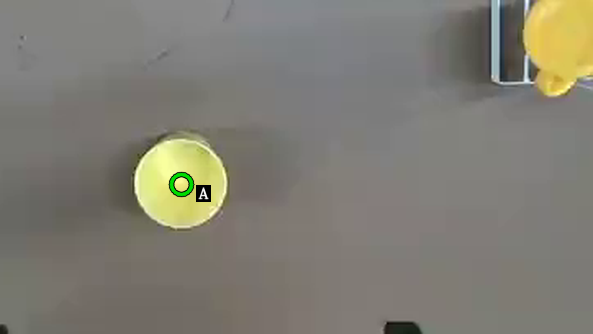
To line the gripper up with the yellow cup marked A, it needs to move 43 mm left.
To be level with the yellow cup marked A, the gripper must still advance 398 mm.
